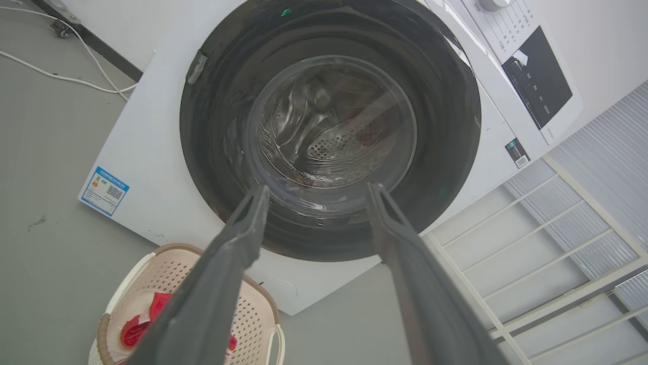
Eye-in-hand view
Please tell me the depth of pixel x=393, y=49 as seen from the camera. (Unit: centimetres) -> 35.8 centimetres, roughly.
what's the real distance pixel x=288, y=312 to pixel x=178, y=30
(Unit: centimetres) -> Somewhere around 71.8 centimetres.
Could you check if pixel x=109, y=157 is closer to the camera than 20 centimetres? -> no
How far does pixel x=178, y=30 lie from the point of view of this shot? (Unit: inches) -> About 14.4 inches.
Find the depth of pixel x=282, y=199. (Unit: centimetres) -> 52.9 centimetres.
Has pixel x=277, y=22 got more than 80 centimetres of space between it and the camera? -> no
